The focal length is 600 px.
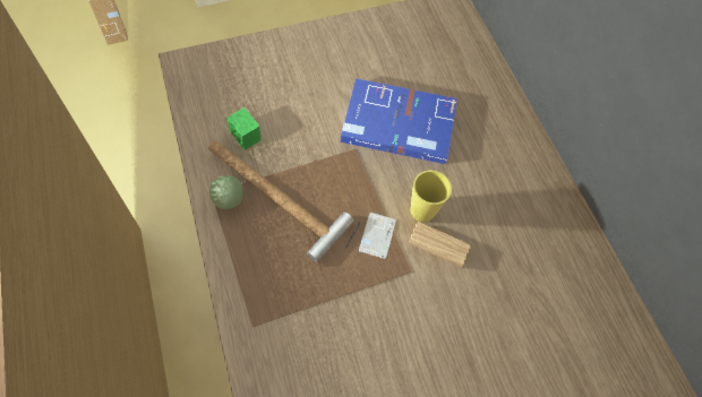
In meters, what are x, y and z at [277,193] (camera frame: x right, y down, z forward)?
(-0.144, -0.009, 1.172)

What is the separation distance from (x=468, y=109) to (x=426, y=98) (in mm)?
100

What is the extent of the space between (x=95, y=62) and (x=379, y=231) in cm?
177.2

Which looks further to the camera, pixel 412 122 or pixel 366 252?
pixel 412 122

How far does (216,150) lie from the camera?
1.208m

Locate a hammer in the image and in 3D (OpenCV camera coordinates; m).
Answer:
(288, 204), at (-0.123, 0.011, 1.164)

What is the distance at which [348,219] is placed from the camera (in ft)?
3.799

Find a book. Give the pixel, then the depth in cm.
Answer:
[400, 121], 126.8 cm

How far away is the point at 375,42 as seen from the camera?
1394 millimetres

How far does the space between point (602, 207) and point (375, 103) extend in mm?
496

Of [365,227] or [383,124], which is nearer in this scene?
[365,227]

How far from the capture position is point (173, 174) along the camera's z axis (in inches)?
86.53

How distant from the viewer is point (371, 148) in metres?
1.264

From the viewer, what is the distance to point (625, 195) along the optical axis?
111.7cm

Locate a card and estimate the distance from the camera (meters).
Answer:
(377, 235), 1.174 meters

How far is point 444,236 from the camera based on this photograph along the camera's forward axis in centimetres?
116.1

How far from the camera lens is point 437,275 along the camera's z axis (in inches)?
45.30

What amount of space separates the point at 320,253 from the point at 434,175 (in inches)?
10.22

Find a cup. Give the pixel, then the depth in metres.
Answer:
[429, 191], 1.186 metres

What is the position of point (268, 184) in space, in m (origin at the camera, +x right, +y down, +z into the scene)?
(-0.163, -0.027, 1.179)
